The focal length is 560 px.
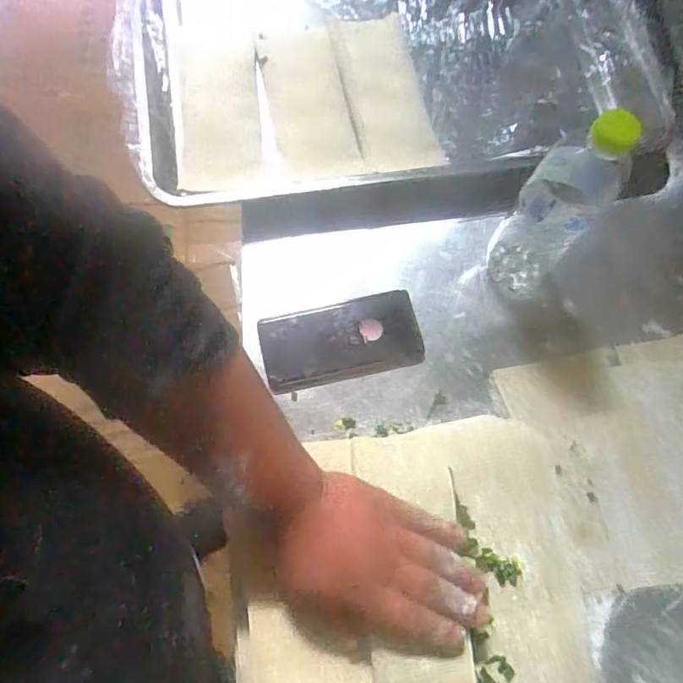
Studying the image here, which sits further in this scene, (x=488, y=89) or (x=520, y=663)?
(x=488, y=89)

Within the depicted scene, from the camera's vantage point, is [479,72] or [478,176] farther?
[479,72]

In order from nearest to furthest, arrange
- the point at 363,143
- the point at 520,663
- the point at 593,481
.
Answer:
the point at 520,663 → the point at 593,481 → the point at 363,143

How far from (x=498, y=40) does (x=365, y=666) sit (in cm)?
71.8

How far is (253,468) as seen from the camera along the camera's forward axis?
14.95 inches

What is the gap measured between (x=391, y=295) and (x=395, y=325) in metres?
0.037

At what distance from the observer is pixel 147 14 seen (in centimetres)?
67.3

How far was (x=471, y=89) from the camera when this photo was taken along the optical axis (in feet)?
2.305

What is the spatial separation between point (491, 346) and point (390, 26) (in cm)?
44.8

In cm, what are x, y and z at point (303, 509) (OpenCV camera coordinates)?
(-2.7, 12.0, 39.6)

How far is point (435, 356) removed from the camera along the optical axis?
1.933ft

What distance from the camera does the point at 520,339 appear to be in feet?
1.978

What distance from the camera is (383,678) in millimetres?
431

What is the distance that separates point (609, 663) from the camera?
1.540 feet

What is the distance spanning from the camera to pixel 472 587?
0.418 metres

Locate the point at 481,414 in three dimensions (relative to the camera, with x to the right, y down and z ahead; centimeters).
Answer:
(14.2, 7.4, 56.5)

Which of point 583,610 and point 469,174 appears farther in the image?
point 469,174

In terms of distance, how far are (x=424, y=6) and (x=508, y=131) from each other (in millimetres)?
242

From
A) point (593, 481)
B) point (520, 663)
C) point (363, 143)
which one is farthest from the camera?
point (363, 143)

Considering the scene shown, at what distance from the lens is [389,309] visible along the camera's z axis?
0.588 meters

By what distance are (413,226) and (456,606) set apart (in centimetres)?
38.4

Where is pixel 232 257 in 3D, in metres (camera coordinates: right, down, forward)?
(-0.120, -0.093, 0.617)

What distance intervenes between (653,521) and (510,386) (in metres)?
0.189
